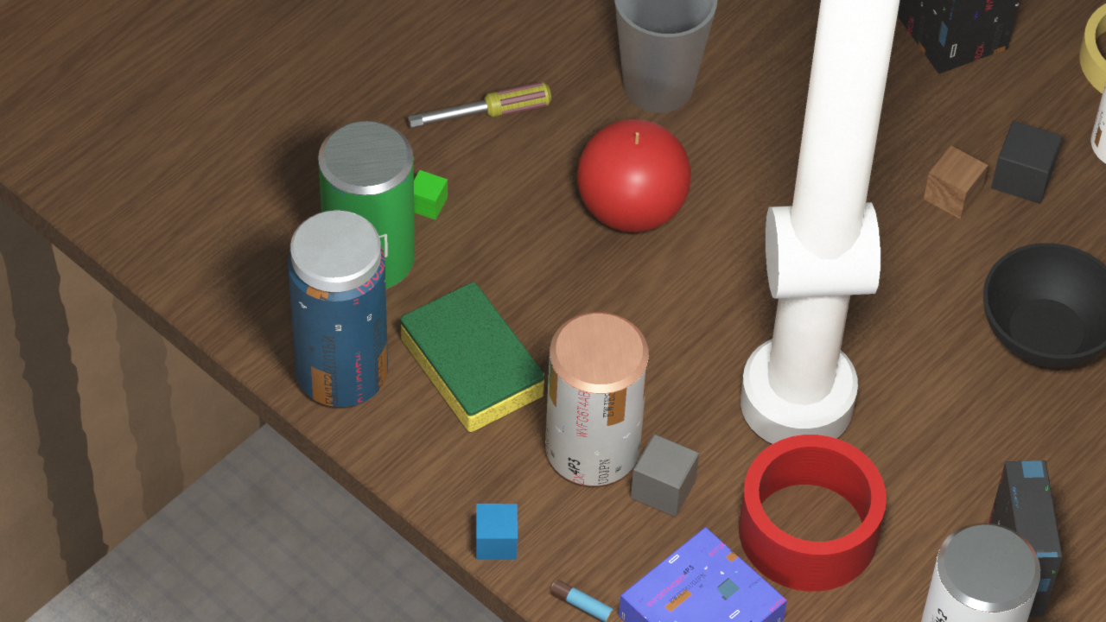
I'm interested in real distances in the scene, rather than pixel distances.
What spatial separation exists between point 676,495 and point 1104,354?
0.345 meters

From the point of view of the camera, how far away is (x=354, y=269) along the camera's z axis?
6.605 ft

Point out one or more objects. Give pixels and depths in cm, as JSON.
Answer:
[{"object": "block", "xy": [955, 181], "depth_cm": 222.4}]

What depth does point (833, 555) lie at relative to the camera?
6.619 feet

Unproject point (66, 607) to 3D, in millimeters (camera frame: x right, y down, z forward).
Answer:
(-477, 291, 2974)

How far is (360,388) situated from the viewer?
211.2 centimetres

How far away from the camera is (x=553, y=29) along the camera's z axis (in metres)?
2.342

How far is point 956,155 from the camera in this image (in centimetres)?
223.9

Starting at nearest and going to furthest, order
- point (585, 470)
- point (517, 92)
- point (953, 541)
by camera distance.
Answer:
point (953, 541) < point (585, 470) < point (517, 92)

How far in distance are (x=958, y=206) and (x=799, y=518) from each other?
0.968ft

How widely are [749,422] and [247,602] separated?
3.235 feet

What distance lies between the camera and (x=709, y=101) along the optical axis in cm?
230.4

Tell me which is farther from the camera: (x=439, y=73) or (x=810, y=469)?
(x=439, y=73)

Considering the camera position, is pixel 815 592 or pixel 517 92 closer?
pixel 815 592

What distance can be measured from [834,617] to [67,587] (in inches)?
45.60

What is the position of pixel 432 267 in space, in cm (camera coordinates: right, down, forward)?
(-8.8, -3.2, 220.5)

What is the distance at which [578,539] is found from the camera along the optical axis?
2073 millimetres

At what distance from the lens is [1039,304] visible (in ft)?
7.203
